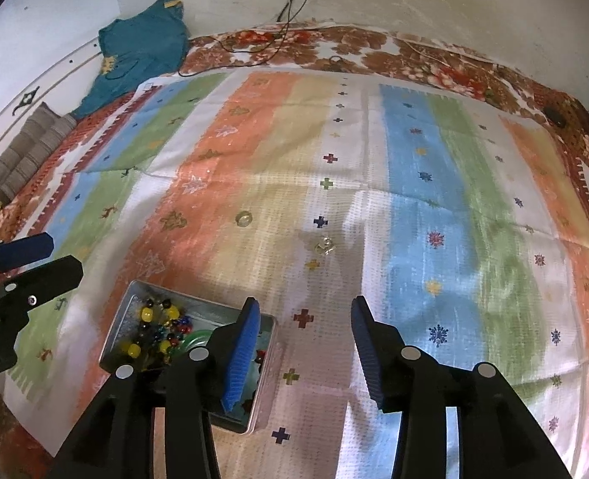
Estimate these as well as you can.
(1) Quick one: depth of point [184, 106] (inches)? Digits only.
Solution: 19
(2) Can you tell how far point [475, 89] is from the camera (inches)? Digits only.
Solution: 20
(3) Distance between point [383, 270] and point [331, 258] please
In inches, please. Digits only.
Solution: 2
(4) How much farther off is point [358, 27] than point [466, 297] (inches)? Digits only.
Solution: 16
(5) Report the depth value at point [235, 234]. In inches, please. Digits only.
Solution: 12
(6) Would you say point [331, 258] sits under 20 inches away from the camera? Write 1 for yes and 0 for no.
Solution: 1
